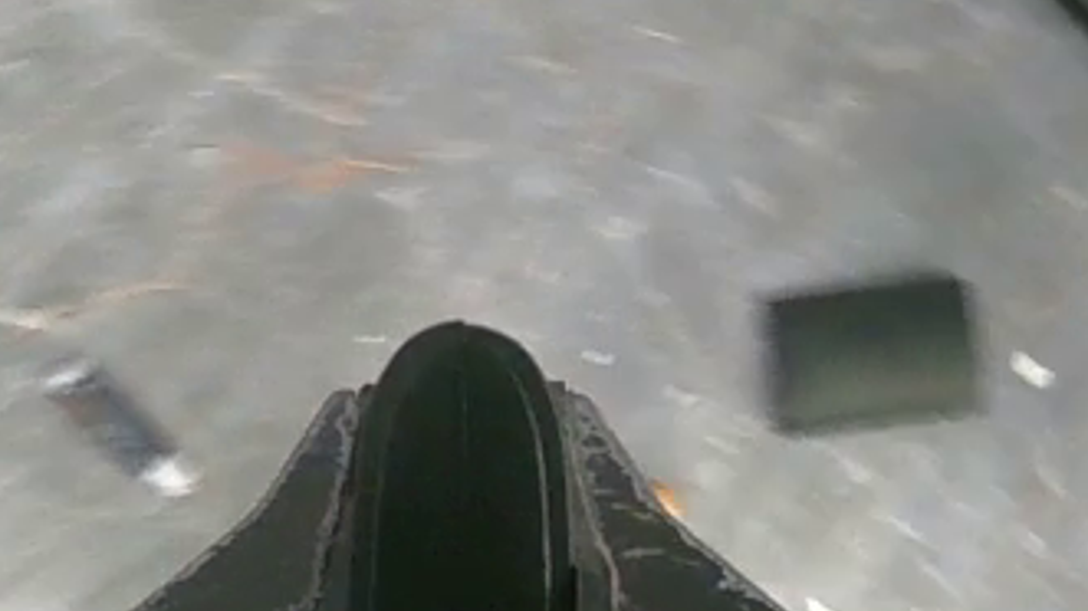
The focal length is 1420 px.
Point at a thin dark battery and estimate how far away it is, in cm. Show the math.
Pixel: (90, 395)
Edges: (55, 364), (186, 494)
Span in pixels = √((186 − 55)² + (494 − 364)²) = 185 px
Real span ≈ 4.6 cm
Depth = focal length × real span / span in pixels = 1420 × 4.6 / 185 = 35.3 cm
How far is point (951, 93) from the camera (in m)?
0.424
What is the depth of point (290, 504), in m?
0.111
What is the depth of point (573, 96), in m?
0.394
